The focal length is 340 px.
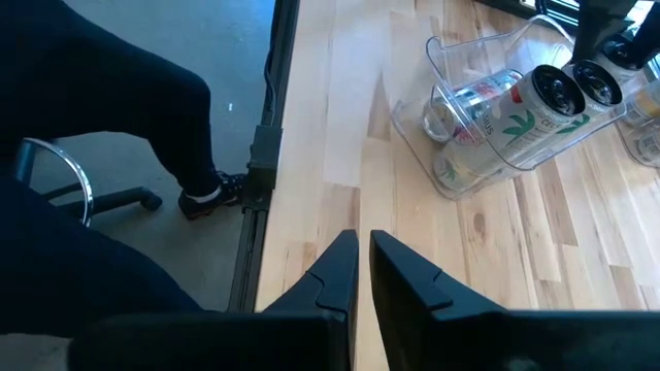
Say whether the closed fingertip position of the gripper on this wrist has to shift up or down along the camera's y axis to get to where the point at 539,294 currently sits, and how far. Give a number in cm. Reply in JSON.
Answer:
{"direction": "down", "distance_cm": 10.8}

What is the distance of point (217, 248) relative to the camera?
3.644 ft

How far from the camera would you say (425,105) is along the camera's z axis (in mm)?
455

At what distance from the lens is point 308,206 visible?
344 mm

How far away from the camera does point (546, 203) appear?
0.450 meters

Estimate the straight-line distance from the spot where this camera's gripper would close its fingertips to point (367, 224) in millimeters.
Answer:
249

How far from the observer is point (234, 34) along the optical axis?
1512mm

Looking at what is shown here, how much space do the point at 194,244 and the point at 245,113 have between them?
22.02 inches

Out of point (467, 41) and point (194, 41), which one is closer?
point (467, 41)

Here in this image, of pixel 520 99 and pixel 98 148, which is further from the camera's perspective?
pixel 98 148

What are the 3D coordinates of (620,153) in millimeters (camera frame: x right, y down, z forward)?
(471, -53, 549)

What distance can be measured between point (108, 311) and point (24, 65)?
0.335 m

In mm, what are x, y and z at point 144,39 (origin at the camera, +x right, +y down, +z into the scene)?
(-785, -597, 1362)

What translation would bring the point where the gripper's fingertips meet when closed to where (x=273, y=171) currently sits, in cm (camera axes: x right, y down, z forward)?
(-6.5, -3.0, 18.5)

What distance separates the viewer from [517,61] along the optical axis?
569 millimetres

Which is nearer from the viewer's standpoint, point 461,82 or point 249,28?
point 461,82

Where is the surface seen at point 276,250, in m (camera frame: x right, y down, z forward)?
(-0.056, 0.062, 0.315)

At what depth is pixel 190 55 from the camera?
1394mm

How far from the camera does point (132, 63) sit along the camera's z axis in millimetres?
553

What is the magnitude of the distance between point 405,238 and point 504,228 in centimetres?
14.0

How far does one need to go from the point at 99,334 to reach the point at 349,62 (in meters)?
0.452

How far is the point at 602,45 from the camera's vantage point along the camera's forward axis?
1.108ft

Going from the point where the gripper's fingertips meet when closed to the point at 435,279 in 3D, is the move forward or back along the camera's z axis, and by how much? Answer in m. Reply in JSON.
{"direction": "back", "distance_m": 0.039}

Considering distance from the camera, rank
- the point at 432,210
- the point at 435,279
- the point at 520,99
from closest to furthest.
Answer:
the point at 435,279 → the point at 520,99 → the point at 432,210

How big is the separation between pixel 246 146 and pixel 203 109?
0.598 meters

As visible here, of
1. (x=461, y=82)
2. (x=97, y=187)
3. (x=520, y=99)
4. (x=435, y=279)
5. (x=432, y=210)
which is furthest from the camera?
(x=97, y=187)

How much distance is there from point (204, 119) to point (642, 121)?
825 millimetres
